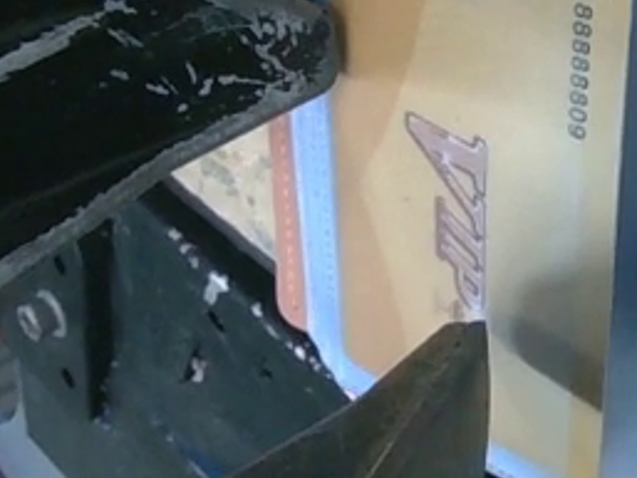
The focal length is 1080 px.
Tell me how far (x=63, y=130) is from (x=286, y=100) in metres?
0.030

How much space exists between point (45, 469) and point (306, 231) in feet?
0.738

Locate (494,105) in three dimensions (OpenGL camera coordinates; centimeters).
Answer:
(2.3, 1.8, -14.2)

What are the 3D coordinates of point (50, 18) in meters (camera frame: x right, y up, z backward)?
(-0.029, 0.026, -0.134)

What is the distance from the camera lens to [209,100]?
14.9 cm

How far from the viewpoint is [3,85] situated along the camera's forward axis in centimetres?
13.3

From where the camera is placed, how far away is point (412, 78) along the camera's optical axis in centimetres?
15.3

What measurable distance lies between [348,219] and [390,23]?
0.037 metres

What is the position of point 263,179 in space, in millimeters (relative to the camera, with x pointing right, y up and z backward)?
(-10, 12, -226)

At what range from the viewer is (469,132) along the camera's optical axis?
5.82 inches

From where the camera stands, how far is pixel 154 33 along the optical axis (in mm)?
141

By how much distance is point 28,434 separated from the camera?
0.378 m

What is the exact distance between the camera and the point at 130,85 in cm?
14.3

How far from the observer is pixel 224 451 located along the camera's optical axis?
27.9cm

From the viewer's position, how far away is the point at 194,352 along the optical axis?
0.271m
